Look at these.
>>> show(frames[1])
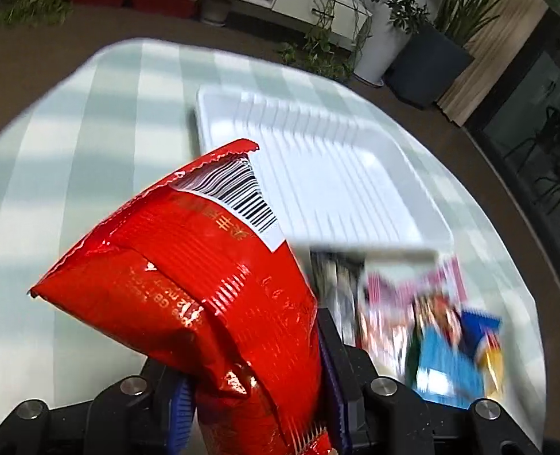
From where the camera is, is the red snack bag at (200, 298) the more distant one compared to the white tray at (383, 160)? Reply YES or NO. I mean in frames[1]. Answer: NO
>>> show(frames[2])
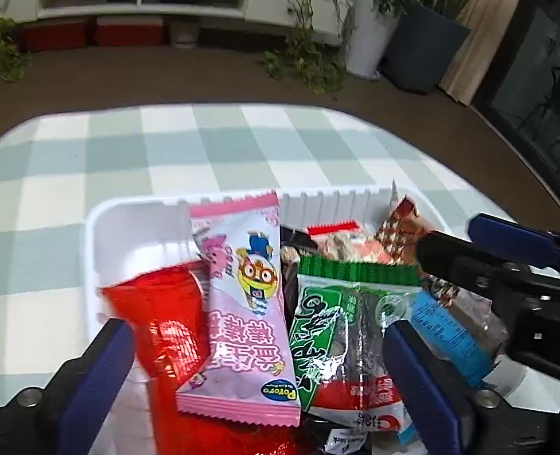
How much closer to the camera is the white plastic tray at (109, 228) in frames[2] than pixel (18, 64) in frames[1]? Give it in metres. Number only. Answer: 0.76
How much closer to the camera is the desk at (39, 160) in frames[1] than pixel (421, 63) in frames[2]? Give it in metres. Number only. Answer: 1.56
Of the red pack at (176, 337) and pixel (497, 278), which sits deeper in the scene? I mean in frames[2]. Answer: red pack at (176, 337)
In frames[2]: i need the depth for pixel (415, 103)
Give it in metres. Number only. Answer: 1.90
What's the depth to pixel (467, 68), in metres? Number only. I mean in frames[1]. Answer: 2.12
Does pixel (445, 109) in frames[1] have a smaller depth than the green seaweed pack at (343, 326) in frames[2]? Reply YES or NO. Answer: NO
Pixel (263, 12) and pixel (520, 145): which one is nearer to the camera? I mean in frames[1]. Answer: pixel (263, 12)
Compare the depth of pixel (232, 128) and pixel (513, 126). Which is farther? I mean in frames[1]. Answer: pixel (513, 126)
